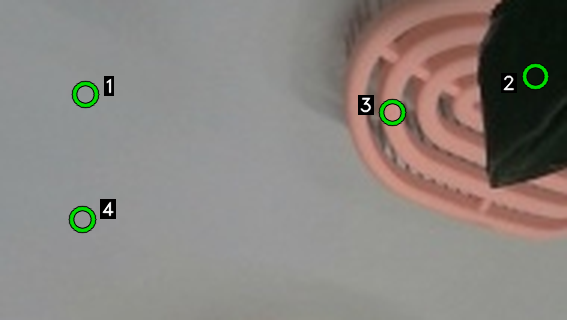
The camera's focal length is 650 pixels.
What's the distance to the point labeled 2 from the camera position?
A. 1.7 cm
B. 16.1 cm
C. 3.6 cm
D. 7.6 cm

D

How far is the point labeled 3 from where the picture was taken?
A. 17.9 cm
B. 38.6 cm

A

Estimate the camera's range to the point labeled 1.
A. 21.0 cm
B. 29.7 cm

A

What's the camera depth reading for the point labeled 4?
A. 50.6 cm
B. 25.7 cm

B

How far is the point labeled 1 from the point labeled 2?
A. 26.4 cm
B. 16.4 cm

B

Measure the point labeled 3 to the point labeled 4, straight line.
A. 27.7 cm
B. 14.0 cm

B

